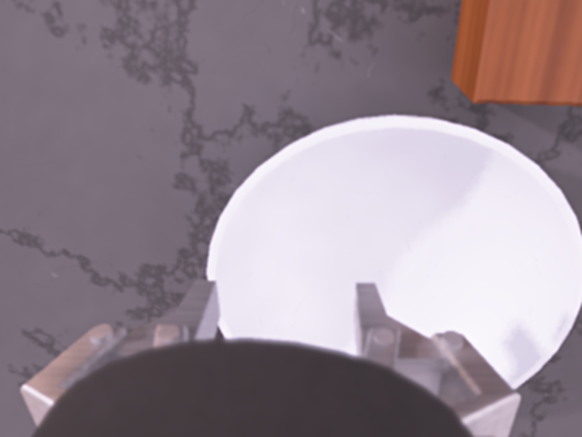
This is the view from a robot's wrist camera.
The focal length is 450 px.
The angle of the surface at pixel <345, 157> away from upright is 51 degrees.
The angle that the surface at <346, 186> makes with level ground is 5 degrees.
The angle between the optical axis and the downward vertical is 29 degrees.
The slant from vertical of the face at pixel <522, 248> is 39 degrees.
